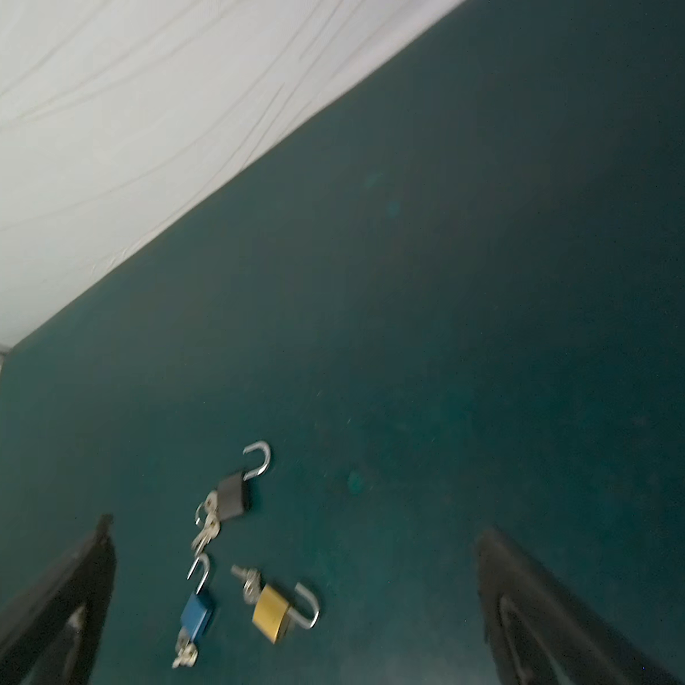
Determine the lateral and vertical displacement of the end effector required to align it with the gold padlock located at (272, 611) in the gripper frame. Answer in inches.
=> To center the gold padlock located at (272, 611) on the tool axis, the gripper moves 0.6 inches left and 8.3 inches down.
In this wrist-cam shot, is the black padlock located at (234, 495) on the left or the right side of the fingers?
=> Left, as far as I can tell.
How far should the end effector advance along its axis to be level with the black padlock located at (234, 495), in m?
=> Estimated 0.175 metres.
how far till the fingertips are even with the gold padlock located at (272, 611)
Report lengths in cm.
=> About 10.3 centimetres along the axis.
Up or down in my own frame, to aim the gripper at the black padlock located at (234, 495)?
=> For pointing at the black padlock located at (234, 495), the required vertical shift in the gripper's frame is down.
